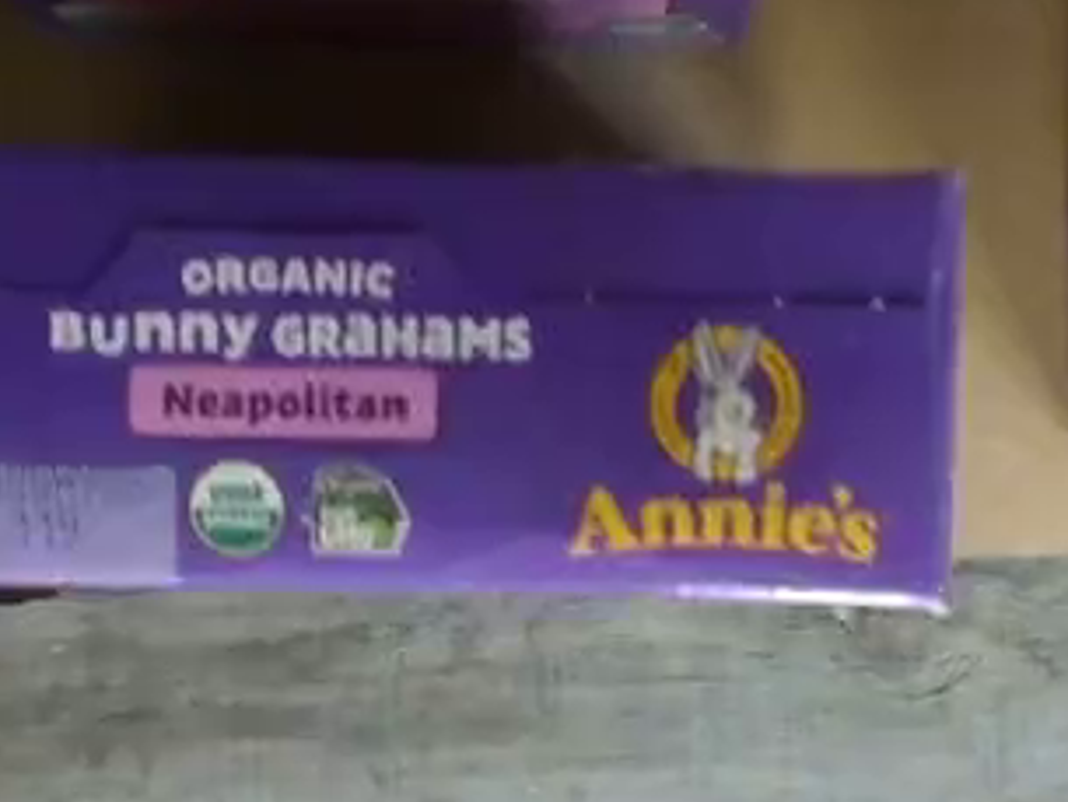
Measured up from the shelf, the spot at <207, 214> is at 0.20 m.
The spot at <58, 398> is 0.20 m above the shelf.
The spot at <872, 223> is 0.20 m above the shelf.
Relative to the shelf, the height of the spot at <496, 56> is 0.00 m.
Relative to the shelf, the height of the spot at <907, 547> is 0.20 m.
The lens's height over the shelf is 0.42 m.
